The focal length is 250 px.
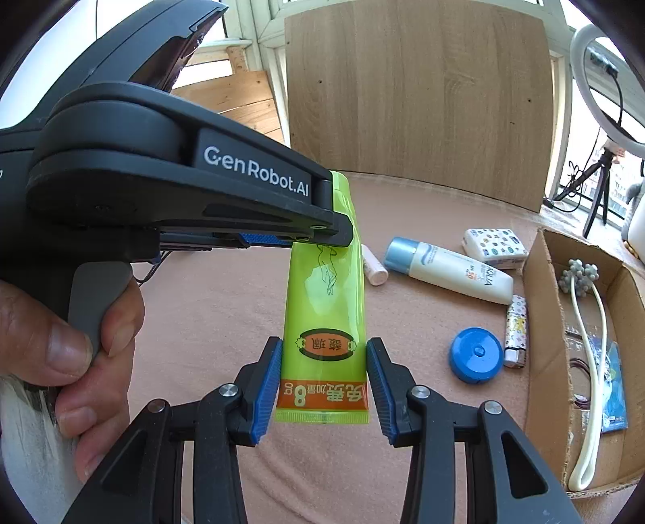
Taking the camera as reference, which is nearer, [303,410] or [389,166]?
[303,410]

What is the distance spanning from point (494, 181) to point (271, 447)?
0.503 m

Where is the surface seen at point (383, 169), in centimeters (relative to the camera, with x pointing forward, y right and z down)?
(47.1, 12.4, -21.7)

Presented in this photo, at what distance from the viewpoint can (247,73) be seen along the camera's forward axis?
1.448 feet

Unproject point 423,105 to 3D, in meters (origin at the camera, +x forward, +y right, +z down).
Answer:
(0.352, 0.184, -0.311)

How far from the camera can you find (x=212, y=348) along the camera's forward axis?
0.218 m

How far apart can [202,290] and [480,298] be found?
12.18 inches

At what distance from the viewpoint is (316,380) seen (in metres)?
0.101

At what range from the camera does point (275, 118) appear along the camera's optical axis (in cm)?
56.5

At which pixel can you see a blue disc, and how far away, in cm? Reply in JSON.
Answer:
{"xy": [476, 355], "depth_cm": 16.4}

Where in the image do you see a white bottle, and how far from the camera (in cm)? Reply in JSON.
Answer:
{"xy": [452, 268], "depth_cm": 21.9}

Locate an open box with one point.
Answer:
(544, 323)

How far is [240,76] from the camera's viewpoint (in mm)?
430

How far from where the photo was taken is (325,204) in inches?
3.47

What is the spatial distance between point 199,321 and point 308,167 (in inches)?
8.94

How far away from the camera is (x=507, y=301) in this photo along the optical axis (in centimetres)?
19.3

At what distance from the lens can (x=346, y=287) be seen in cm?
11.9

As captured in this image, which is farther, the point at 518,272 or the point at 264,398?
the point at 518,272

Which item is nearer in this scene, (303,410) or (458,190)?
(303,410)

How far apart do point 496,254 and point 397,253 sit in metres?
0.114
